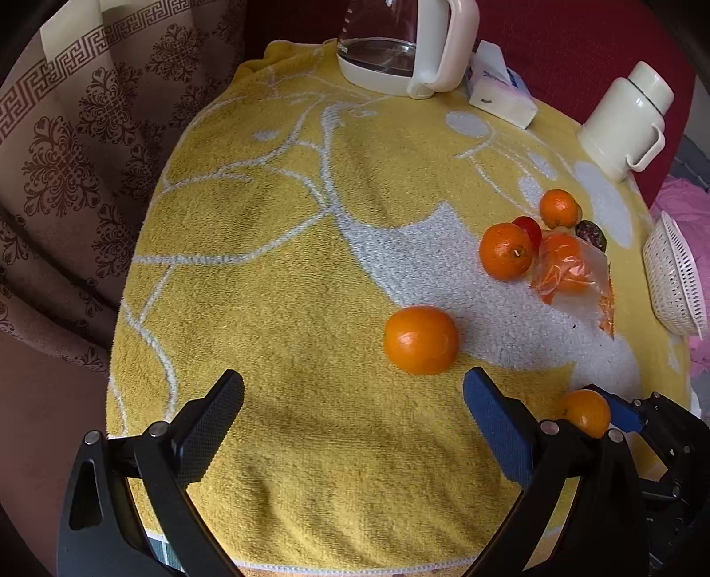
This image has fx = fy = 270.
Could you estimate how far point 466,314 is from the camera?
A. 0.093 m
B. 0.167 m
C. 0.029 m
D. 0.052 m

B

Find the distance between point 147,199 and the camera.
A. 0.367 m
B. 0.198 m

A

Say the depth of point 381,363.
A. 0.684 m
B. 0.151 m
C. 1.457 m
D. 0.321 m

B

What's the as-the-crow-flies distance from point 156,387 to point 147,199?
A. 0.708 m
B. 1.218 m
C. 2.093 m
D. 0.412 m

D

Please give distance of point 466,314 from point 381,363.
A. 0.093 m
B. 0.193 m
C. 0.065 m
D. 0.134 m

C

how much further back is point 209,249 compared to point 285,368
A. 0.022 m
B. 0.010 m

A

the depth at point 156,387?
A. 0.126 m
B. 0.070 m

A

